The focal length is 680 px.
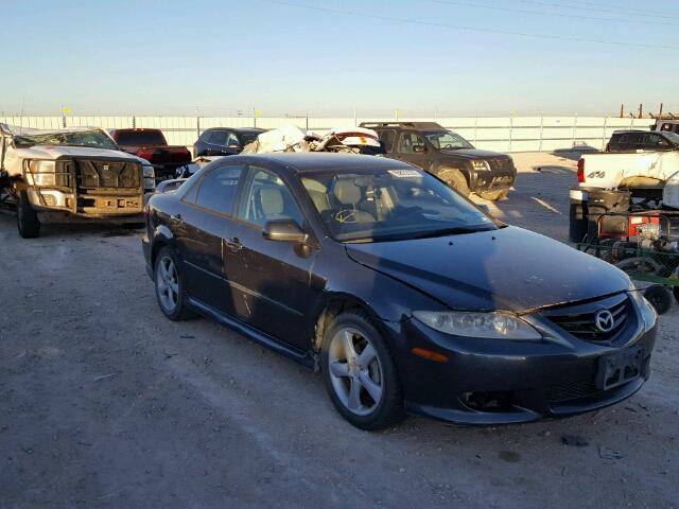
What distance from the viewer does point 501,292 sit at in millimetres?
3580

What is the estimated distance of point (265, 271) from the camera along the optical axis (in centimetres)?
456

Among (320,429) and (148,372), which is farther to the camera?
(148,372)

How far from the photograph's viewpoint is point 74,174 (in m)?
10.4

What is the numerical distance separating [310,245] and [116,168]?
24.6 ft

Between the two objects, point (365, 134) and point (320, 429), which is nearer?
point (320, 429)

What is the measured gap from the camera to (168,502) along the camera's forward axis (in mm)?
3170

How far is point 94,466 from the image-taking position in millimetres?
3498

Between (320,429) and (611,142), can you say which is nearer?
(320,429)

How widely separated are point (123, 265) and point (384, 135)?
28.3 feet

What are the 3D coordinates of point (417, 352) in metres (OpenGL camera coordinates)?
(0.40, -0.50, -3.49)

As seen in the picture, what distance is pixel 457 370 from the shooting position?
339cm

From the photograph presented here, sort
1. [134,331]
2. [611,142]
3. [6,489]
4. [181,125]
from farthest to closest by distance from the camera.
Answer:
[181,125], [611,142], [134,331], [6,489]

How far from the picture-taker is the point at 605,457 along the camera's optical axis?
361 centimetres

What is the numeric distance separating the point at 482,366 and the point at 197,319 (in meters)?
3.33

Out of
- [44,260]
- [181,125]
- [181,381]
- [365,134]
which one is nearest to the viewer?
[181,381]

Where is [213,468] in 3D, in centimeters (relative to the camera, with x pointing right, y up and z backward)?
(-64, -109, -347)

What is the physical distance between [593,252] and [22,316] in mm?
6038

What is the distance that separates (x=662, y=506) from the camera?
313cm

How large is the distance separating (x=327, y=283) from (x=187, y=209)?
2.10 meters

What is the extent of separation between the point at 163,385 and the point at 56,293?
307 cm

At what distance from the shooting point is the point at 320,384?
4.58m

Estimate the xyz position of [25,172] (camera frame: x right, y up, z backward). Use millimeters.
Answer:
(-4712, 1236, -10227)
